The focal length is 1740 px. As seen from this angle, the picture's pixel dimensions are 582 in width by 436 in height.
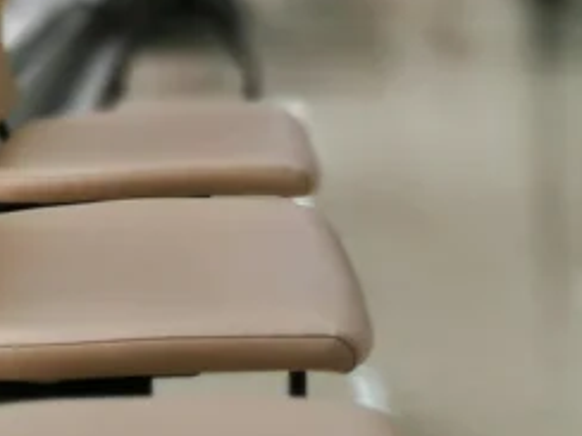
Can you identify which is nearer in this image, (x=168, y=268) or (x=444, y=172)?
(x=168, y=268)

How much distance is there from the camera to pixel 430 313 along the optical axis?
3.30 m

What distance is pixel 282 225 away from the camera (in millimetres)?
2043

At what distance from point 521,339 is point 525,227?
0.98 metres

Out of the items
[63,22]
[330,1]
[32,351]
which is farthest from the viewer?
[330,1]

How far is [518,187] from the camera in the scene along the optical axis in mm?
4587

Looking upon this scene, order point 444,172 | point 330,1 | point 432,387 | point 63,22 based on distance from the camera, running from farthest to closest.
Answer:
point 330,1, point 63,22, point 444,172, point 432,387

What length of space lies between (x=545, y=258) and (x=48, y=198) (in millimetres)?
1598

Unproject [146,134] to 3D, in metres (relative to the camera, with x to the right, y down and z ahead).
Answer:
(-0.23, -0.13, 2.76)

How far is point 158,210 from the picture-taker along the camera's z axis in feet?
7.00

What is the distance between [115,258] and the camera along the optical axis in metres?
1.90

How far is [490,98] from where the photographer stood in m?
6.33

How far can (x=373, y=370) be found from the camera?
2.95 meters

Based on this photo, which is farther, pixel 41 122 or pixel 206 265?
pixel 41 122

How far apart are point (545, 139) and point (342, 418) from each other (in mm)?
4141

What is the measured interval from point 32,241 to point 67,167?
496mm

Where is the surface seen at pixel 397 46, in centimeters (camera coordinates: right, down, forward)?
(50, -81, 823)

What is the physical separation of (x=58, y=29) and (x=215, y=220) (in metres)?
4.69

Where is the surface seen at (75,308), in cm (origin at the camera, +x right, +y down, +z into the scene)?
(-21, 9, 168)

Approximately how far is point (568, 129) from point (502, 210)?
139 cm

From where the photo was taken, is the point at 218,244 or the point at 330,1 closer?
the point at 218,244

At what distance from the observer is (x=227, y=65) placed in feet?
24.9

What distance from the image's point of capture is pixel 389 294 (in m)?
3.45
